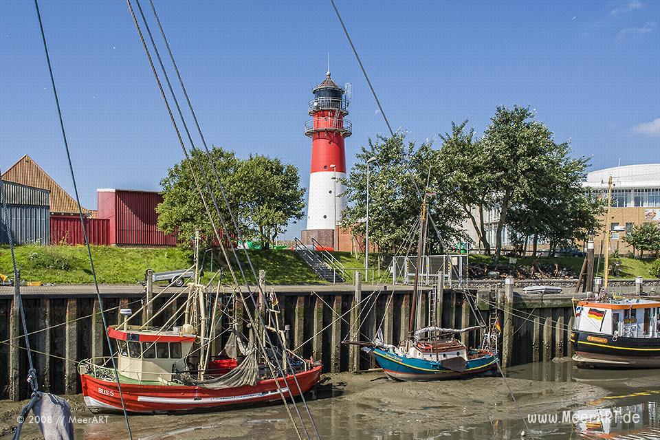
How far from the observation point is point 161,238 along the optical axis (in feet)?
131

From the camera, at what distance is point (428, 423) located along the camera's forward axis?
20328 mm

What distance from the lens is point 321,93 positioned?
169 feet

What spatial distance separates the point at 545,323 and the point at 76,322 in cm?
2309

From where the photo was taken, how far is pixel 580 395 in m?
24.7

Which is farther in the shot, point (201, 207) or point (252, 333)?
point (201, 207)

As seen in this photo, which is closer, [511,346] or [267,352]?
[267,352]

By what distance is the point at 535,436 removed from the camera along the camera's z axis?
19.2 meters

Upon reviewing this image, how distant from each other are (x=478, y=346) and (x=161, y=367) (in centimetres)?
1611

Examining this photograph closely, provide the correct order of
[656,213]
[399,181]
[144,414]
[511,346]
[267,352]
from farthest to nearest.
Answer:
[656,213] > [399,181] > [511,346] > [267,352] > [144,414]

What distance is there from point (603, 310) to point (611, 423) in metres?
10.7

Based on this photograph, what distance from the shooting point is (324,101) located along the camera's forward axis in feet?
168

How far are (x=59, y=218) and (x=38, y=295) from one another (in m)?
18.2

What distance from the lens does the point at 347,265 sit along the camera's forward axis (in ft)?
142

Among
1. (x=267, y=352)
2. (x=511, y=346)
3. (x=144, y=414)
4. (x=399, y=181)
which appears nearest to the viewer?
(x=144, y=414)

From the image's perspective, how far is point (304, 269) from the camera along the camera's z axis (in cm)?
4000

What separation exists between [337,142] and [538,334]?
82.4 ft

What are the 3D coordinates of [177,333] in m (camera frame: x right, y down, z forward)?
(-5.36, 3.99, 20.91)

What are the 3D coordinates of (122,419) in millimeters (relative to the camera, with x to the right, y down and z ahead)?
(-6969, 6692, 19984)

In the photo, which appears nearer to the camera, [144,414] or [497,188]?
[144,414]

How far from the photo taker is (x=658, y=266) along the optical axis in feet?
185

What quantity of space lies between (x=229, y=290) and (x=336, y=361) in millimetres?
5673

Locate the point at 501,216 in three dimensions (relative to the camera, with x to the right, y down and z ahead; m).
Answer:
(13.92, -0.25, 48.41)
